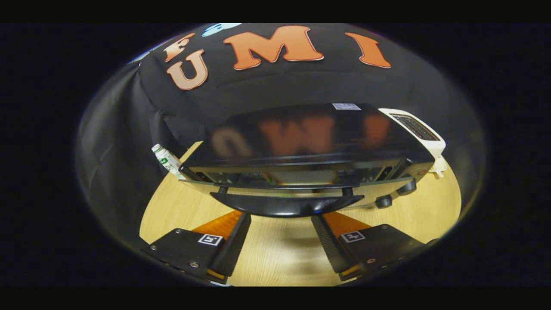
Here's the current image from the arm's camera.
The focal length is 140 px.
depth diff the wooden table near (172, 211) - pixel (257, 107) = -23 cm.
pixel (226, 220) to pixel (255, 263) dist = 21 cm.
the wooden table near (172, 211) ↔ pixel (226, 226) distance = 45 cm.
